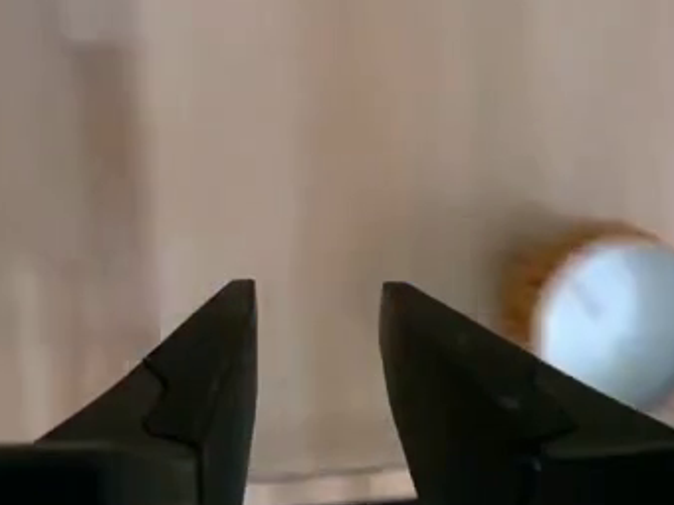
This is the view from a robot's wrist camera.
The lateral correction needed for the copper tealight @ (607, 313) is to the right.
